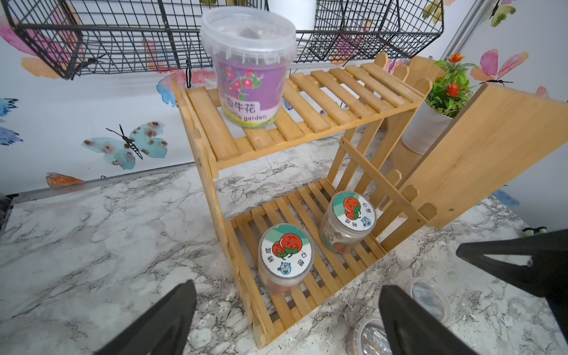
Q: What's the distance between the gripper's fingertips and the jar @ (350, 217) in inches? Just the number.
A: 10.6
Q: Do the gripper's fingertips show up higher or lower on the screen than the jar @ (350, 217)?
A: lower
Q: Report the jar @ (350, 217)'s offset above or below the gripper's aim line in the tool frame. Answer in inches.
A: down: 4.7
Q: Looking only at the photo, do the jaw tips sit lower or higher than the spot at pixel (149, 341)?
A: higher
